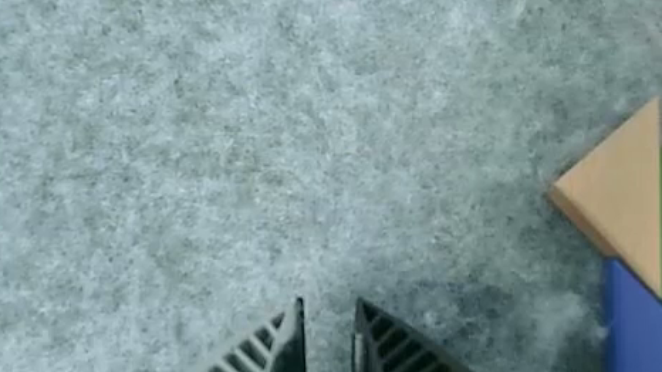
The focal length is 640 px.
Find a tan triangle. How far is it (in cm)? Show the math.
Pixel: (610, 195)
Opposite edges: (551, 198), (659, 197)
Span in the image = √((659 − 551)² + (198 − 197)²) = 108 px
Real span ≈ 2.4 cm
Depth = focal length × real span ÷ span in the image = 640 × 2.4 ÷ 108 = 14.2 cm
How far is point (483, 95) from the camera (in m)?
0.162
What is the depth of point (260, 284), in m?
0.154
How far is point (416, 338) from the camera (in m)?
0.116
